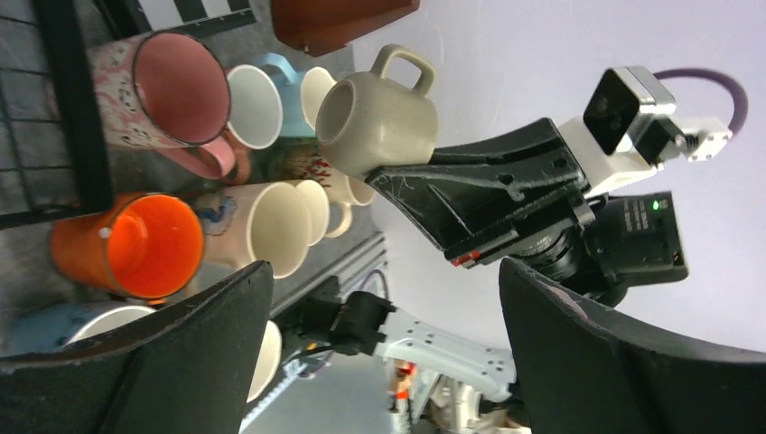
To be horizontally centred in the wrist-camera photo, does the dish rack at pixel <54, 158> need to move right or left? right
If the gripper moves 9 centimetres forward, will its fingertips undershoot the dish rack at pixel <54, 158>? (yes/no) yes
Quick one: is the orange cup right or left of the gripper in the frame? left
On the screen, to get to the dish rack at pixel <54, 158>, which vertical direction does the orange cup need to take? up
